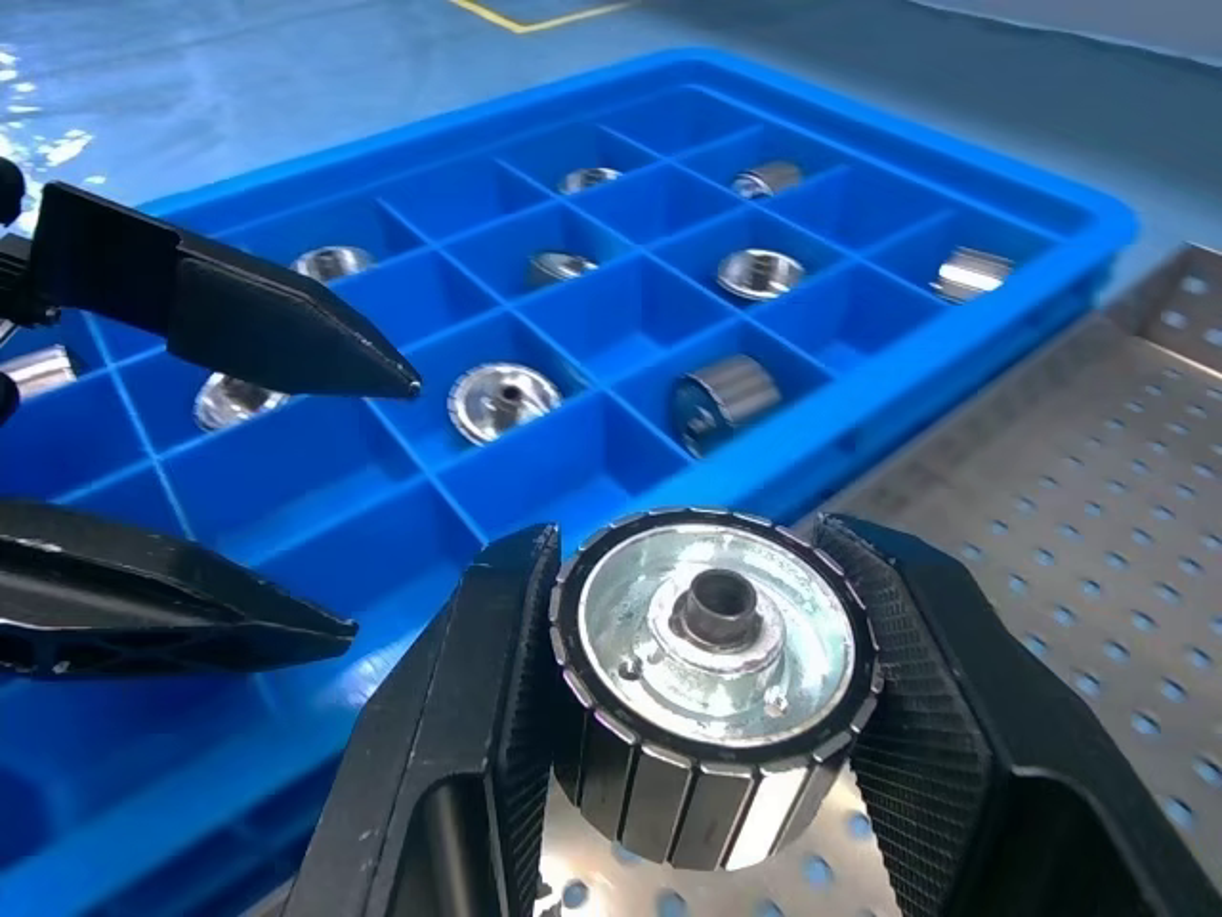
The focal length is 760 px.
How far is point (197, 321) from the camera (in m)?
0.143
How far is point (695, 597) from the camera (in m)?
0.077
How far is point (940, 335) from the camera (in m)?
0.211
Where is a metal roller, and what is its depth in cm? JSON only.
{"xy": [715, 644], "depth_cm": 7.6}
